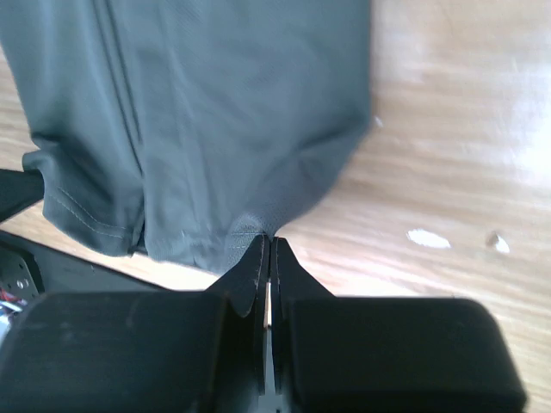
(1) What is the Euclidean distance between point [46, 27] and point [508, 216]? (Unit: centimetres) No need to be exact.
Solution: about 27 cm
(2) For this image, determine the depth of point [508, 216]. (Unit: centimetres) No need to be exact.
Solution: about 14 cm
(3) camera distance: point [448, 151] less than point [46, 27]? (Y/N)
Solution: Y
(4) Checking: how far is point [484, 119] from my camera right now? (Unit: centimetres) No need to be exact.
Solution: about 13 cm
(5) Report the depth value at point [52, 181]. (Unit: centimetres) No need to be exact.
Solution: about 22 cm
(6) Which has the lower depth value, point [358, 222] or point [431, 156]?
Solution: point [431, 156]
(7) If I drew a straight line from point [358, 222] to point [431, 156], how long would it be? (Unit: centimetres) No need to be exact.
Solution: about 5 cm
